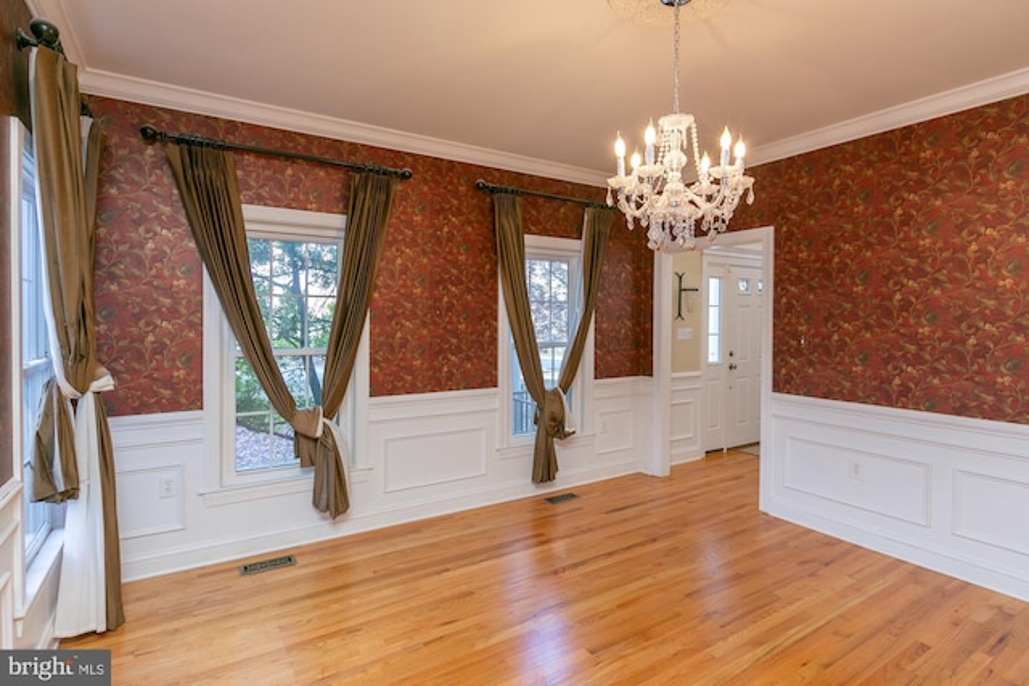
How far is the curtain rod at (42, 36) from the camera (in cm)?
204.3
